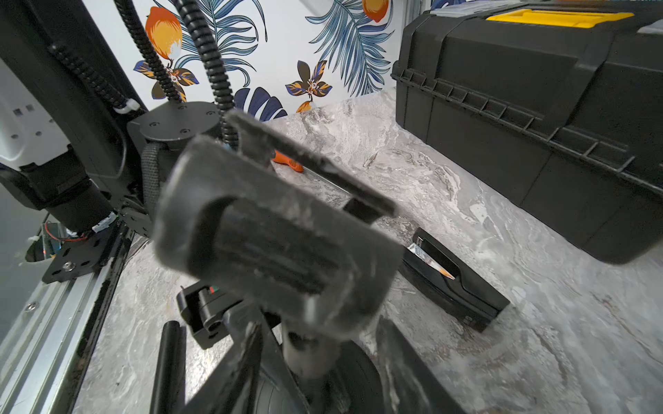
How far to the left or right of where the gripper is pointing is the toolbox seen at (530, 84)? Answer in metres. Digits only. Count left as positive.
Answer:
-0.229
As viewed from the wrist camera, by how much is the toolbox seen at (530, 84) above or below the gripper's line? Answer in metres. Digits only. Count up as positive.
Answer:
+0.083
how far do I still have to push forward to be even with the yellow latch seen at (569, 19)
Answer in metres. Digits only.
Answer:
0.257
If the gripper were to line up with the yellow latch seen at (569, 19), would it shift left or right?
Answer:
right
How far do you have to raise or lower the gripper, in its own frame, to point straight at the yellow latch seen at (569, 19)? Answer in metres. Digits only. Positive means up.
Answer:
+0.143
